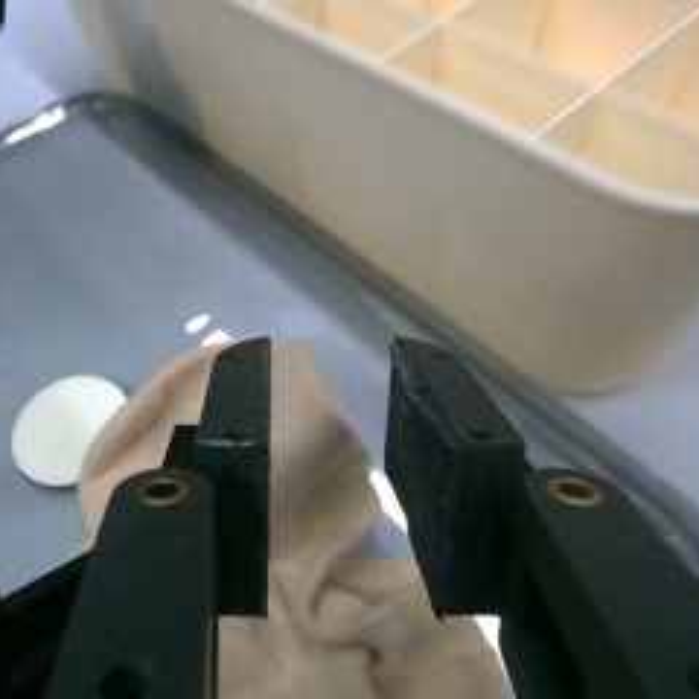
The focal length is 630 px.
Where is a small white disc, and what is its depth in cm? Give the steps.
Location: (68, 429)
Endpoints: (28, 479), (90, 377)
Size in the image = sqrt((90 - 28)**2 + (479 - 377)**2) = 119 px
Real size ~ 3.4 cm
Depth = focal length * real size / size in the image = 630 * 3.4 / 119 = 18.0 cm
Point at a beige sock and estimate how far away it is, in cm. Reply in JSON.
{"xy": [301, 583], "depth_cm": 12.0}
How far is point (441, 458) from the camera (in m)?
0.07
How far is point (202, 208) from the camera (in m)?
0.24
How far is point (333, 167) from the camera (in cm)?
18.7
